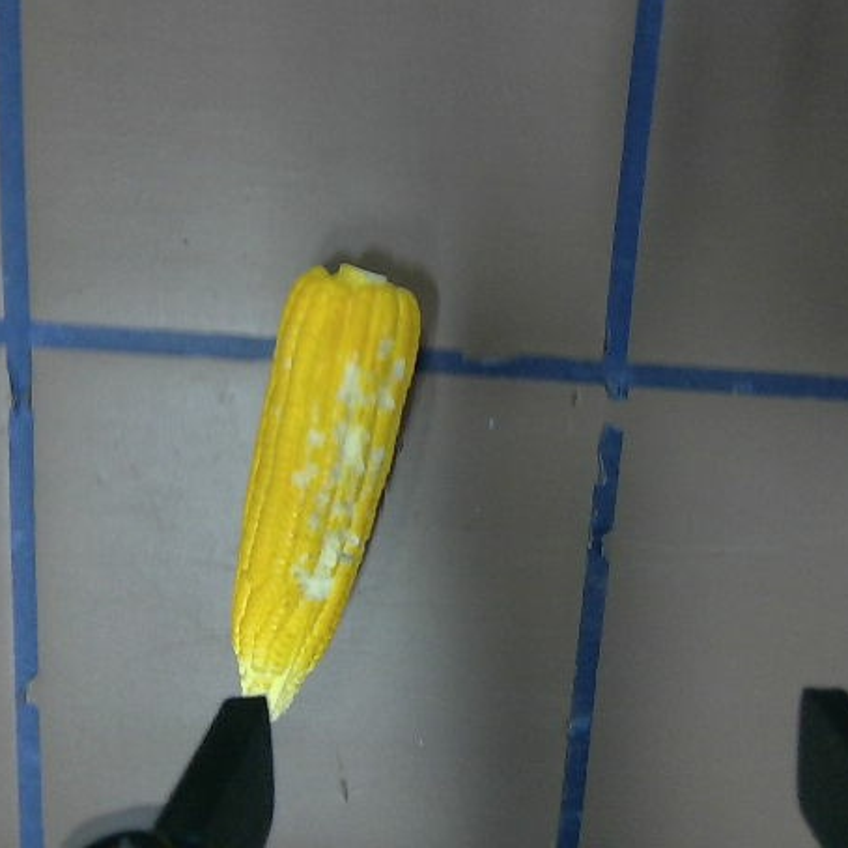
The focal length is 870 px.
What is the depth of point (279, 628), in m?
0.321
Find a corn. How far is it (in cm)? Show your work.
Position in the image: (346, 353)
Edges: (251, 477), (376, 506)
Apparent size = sqrt((376 - 251)^2 + (506 - 477)^2) = 128 px
Real size: about 4.7 cm
Distance from the camera = focal length * real size / apparent size = 870 * 4.7 / 128 = 31.9 cm
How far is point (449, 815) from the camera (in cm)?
38.9
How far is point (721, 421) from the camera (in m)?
0.357
